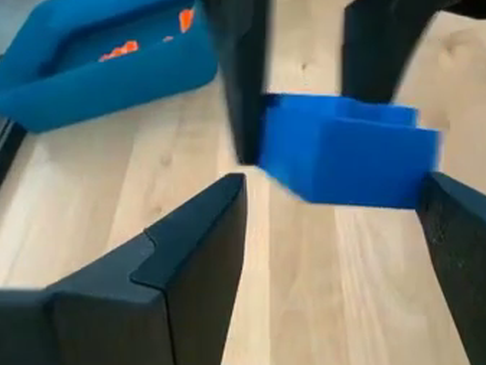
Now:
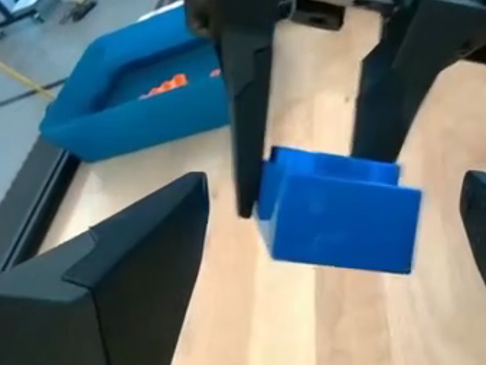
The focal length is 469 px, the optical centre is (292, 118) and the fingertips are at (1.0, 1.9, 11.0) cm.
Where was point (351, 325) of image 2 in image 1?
[305, 286]
